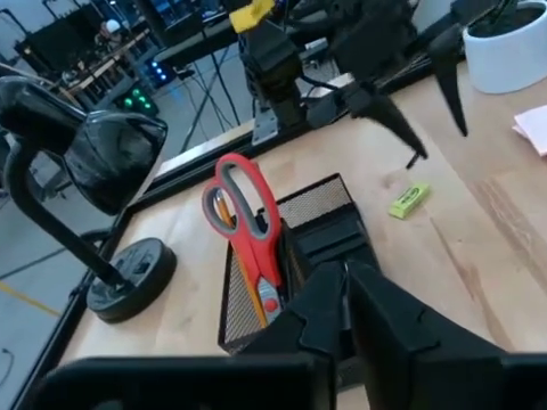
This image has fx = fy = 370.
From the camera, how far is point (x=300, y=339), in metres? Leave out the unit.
0.061

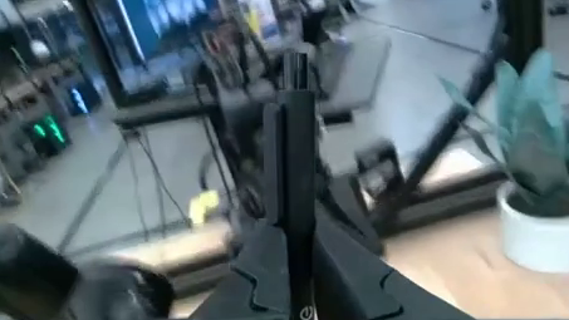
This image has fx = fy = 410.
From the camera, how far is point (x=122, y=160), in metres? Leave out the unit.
3.655

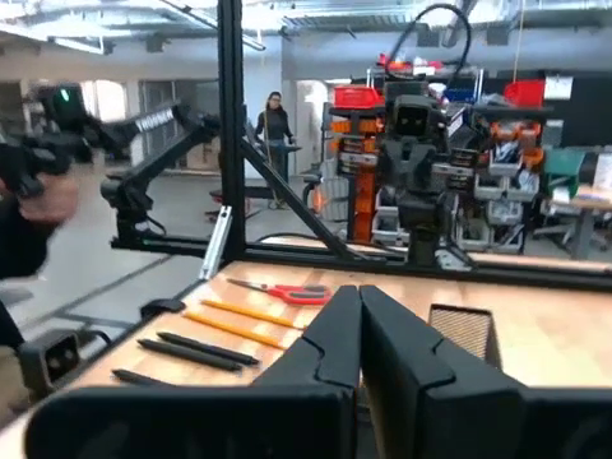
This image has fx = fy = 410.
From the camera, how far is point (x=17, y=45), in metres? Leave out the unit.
4.480

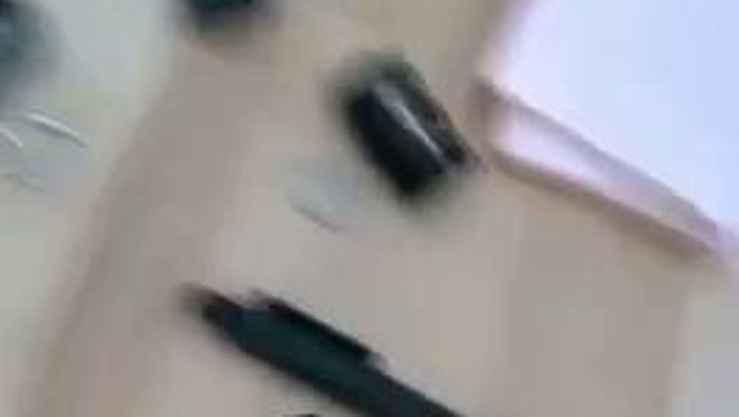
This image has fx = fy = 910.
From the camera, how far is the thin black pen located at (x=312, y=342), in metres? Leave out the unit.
0.196

